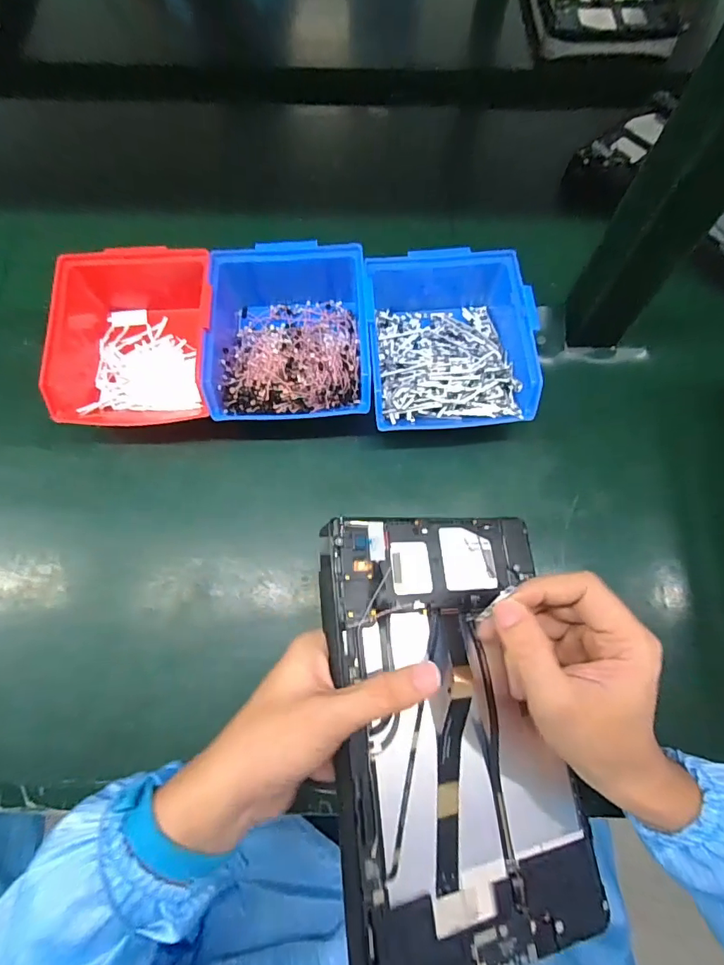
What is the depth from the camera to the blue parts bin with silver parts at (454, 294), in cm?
39.2
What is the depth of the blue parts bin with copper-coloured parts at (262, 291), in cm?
39.3
